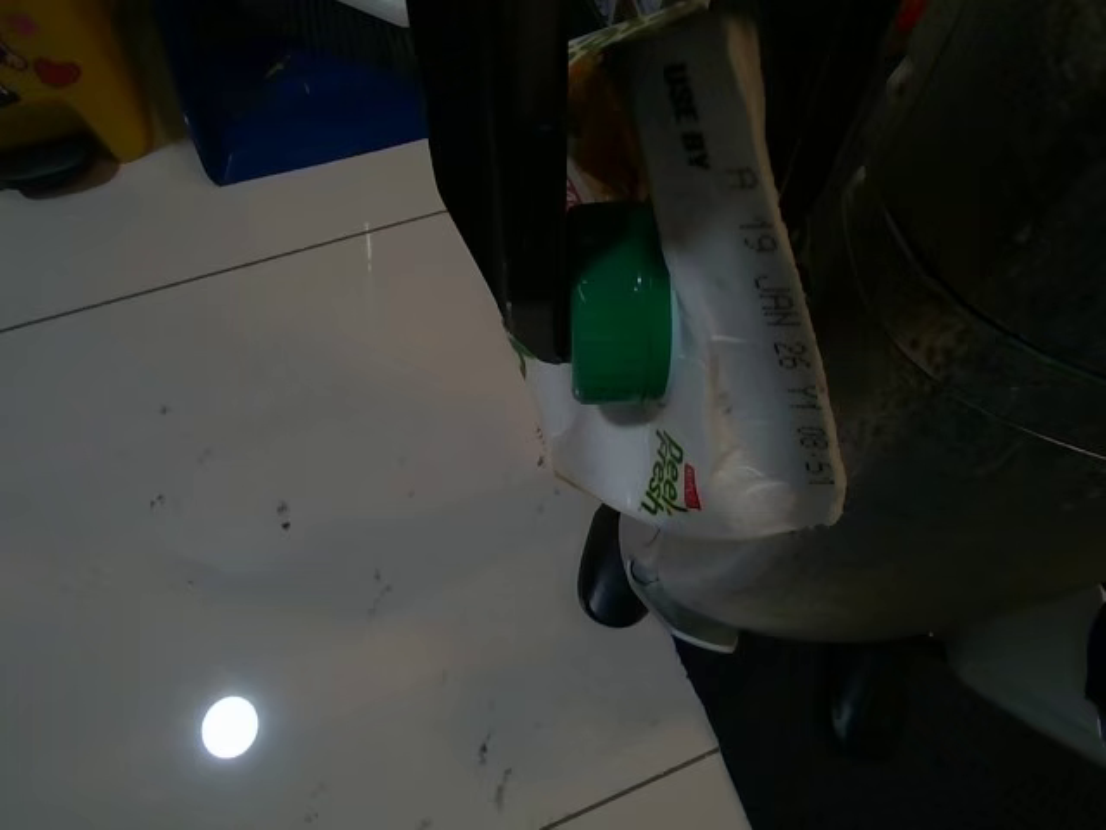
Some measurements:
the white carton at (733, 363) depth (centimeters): 8.2
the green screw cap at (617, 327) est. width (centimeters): 1.2
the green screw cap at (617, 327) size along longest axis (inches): 1.0
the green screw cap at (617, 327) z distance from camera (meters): 0.084
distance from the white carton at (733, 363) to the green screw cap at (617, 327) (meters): 0.014
